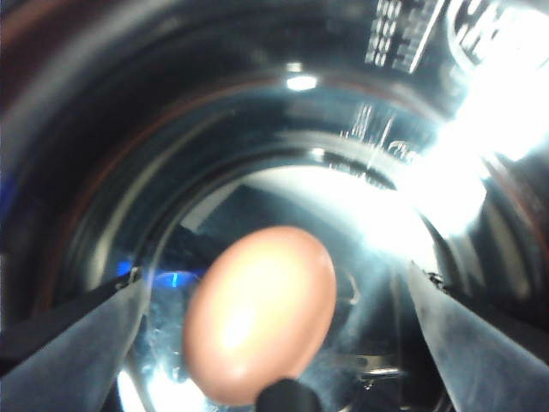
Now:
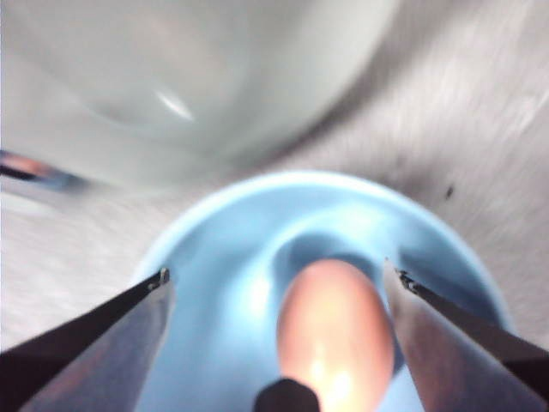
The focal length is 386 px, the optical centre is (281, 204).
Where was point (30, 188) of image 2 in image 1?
out of view
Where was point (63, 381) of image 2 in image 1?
on the gripper
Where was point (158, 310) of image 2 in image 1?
on the gripper
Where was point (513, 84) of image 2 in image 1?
out of view
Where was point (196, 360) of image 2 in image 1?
out of view
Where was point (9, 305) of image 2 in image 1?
out of view
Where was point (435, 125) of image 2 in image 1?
out of view
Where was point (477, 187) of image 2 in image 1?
out of view
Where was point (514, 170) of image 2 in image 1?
out of view
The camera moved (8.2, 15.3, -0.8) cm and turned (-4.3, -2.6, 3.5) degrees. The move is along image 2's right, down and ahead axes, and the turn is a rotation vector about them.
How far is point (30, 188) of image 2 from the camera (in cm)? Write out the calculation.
Same point in image 1: out of view, so can't triangulate
Depth ≈ 19.4 cm
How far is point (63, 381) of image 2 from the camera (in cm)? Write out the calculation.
Same point in image 1: it moves with the camera, so can't triangulate
Depth ≈ 7.5 cm
